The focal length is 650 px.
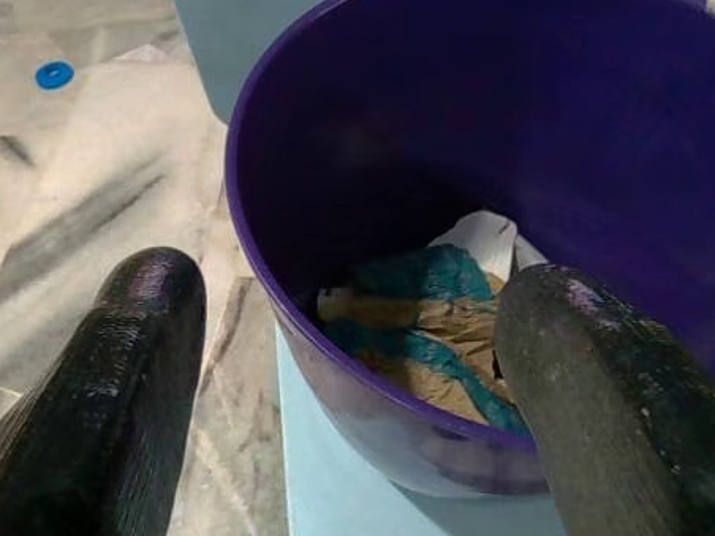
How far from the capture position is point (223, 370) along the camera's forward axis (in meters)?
0.85

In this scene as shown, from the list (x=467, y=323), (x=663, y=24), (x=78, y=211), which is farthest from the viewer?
(x=78, y=211)

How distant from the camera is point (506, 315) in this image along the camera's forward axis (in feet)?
0.34

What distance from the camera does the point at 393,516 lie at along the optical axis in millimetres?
490

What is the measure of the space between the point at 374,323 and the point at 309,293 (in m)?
0.05

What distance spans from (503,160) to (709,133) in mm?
139

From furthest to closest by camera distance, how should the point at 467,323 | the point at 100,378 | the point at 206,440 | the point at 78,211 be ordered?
the point at 78,211 → the point at 206,440 → the point at 467,323 → the point at 100,378

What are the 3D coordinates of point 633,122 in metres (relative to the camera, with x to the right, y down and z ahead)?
(0.167, -0.089, 0.400)

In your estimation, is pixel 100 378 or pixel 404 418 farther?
pixel 404 418

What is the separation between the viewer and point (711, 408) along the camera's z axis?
66 mm

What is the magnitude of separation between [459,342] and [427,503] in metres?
0.13

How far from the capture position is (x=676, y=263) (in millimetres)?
404

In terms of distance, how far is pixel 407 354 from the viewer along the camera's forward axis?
0.41m

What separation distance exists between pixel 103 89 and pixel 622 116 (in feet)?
3.28

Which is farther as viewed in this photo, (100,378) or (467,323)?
(467,323)

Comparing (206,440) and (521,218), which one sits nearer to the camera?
(521,218)

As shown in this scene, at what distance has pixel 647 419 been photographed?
68 millimetres

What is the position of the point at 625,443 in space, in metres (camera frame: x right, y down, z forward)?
(0.028, 0.018, 0.071)

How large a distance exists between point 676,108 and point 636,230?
0.284 feet

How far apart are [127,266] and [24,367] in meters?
0.88

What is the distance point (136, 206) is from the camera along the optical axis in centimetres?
99.8

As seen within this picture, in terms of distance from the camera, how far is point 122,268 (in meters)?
0.09

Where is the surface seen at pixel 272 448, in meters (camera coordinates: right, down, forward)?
(-0.107, 0.223, 0.800)
